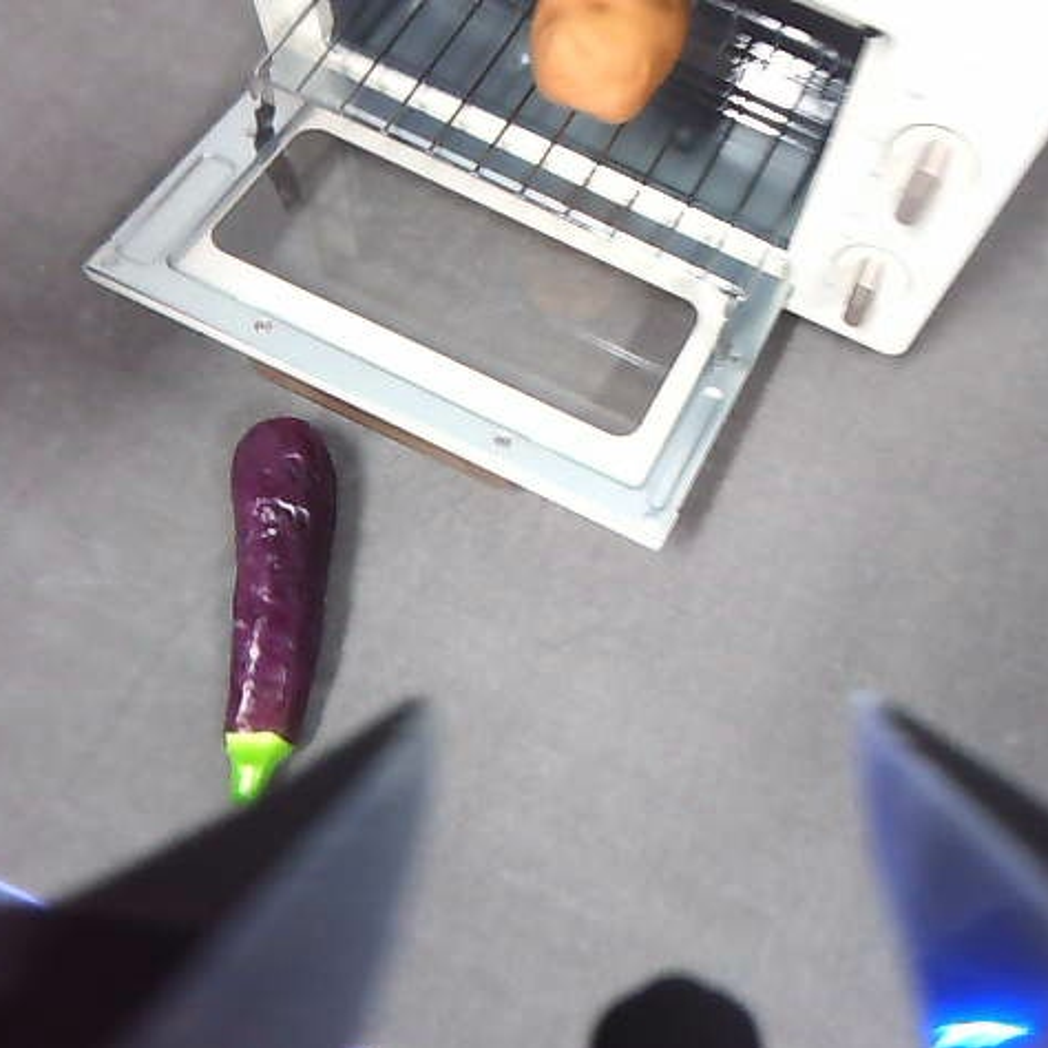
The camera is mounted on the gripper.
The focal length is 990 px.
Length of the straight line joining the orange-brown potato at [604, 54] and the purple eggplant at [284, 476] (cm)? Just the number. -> 22.8
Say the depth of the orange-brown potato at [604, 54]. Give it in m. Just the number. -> 0.422
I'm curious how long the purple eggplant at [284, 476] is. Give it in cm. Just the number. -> 15.4
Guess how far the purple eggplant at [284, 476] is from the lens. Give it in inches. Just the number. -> 17.4
